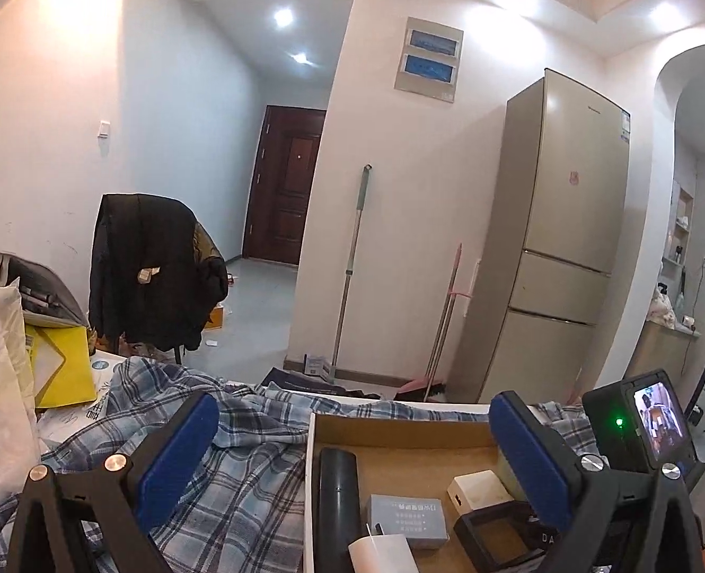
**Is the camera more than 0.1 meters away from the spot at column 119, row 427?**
yes

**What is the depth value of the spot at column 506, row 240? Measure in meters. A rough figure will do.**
1.4

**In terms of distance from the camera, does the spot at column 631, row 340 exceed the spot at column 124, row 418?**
yes

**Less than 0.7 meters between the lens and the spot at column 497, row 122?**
no

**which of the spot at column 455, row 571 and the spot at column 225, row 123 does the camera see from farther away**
spot at column 225, row 123

